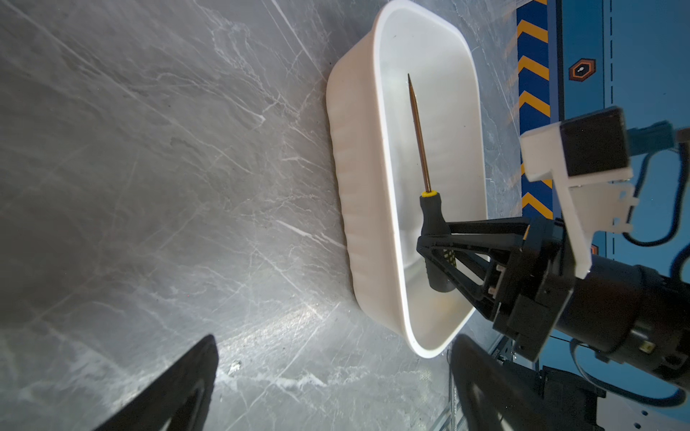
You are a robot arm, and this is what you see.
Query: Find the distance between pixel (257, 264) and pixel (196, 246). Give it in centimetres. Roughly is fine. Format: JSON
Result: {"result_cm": 4}
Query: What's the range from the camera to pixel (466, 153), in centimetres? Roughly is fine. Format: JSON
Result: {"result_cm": 26}
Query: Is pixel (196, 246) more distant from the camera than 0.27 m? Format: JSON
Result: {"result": false}
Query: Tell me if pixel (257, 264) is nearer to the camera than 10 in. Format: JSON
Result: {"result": true}
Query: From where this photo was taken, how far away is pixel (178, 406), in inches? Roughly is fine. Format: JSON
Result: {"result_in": 3}
